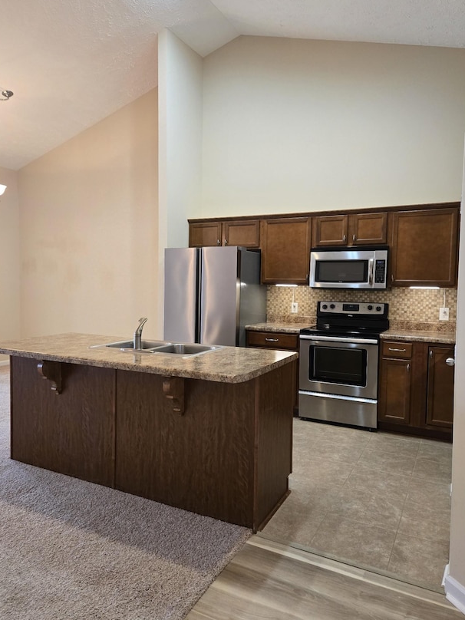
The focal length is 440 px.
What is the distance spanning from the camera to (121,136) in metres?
6.03

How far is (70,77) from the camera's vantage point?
5099mm

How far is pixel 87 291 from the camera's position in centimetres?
640

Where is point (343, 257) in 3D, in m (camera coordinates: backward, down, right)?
(-4.48, -0.53, 1.12)

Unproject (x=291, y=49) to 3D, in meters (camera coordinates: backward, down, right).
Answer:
(-5.07, -2.98, 0.67)

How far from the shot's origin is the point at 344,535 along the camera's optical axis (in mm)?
2433

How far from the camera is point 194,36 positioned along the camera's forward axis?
16.6ft

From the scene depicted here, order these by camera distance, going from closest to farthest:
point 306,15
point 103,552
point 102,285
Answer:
1. point 103,552
2. point 306,15
3. point 102,285

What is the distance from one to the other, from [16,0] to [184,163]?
2.15 meters

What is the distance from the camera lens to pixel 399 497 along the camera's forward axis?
2893 millimetres

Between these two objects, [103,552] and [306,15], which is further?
[306,15]

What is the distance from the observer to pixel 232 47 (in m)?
5.38

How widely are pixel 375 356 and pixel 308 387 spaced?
2.47ft

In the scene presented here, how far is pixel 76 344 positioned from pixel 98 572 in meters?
1.50

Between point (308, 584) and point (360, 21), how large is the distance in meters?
4.56

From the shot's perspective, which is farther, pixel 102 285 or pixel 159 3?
pixel 102 285

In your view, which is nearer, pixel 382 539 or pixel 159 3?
pixel 382 539

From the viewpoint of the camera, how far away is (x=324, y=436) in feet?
13.2

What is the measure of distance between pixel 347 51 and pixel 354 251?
2.22 meters

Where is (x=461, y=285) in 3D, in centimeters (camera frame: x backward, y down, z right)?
(-199, -11, 102)

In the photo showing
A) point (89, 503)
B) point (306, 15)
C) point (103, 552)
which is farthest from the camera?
point (306, 15)

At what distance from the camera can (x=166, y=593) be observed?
1.91 meters

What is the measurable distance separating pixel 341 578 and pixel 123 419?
153 centimetres
